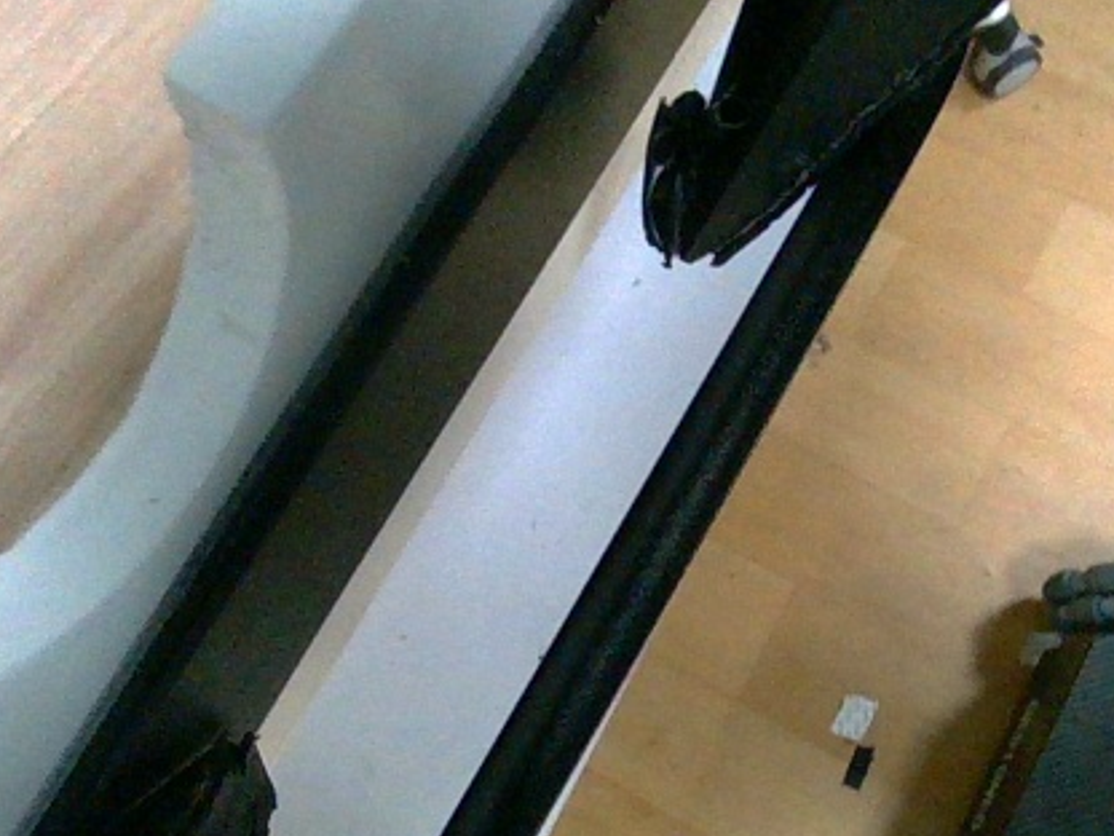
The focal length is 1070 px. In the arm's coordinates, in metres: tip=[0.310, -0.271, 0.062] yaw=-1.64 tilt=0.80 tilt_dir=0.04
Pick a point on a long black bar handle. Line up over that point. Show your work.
Long black bar handle: pixel (606, 644)
Where the gripper would land: (675, 816)
Error right in the picture ≈ -0.007 m
Error up in the picture ≈ 0.010 m
Picture right, in the arm's axes = (cos(yaw), sin(yaw)) = (cos(-1.64), sin(-1.64)) = (-0.069, -0.998)
Picture up, in the arm's axes = (-sin(yaw), cos(yaw)) = (0.998, -0.069)
Move = error right * picture right + error up * picture up = -0.007 * (-0.069, -0.998) + 0.010 * (0.998, -0.069) = (0.010, 0.006) m
Goal = tip + move = (0.310, -0.271) + (0.010, 0.006) = (0.320, -0.265) m
Distance to move = sqrt(0.010^2 + 0.006^2) = 0.012 m
Lined up before moving (within 0.02 m)? 0.012 < 0.02, so yes
